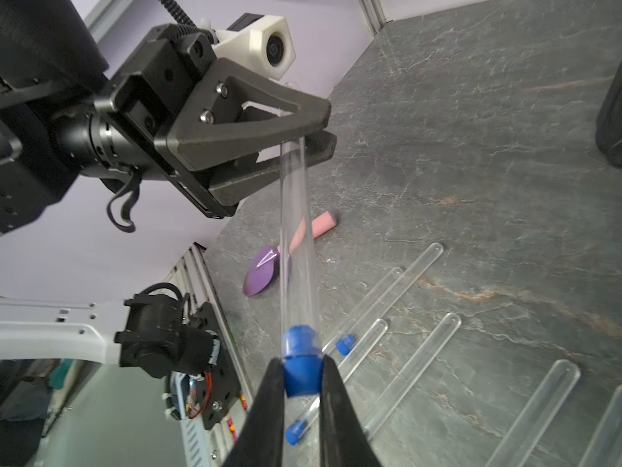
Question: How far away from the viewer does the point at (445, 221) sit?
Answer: Around 31.8cm

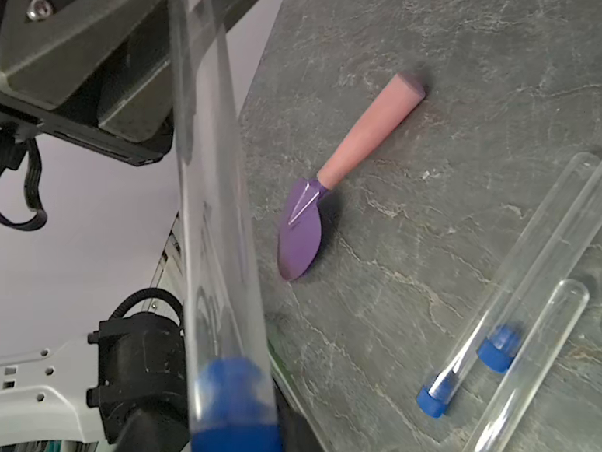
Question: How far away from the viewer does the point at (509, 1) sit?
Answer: Around 34.6cm

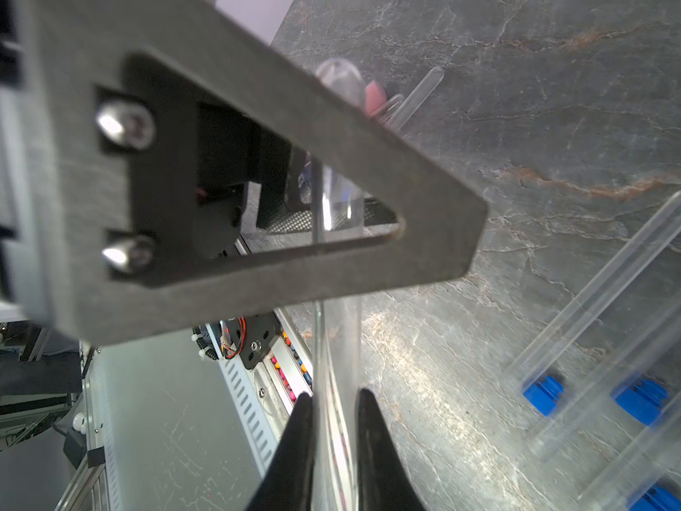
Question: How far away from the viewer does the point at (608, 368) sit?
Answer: Around 18.0cm

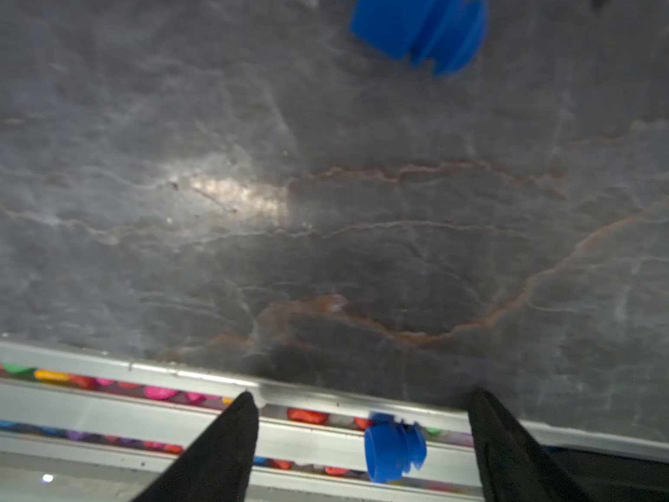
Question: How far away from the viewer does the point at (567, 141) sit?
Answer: Around 5.9cm

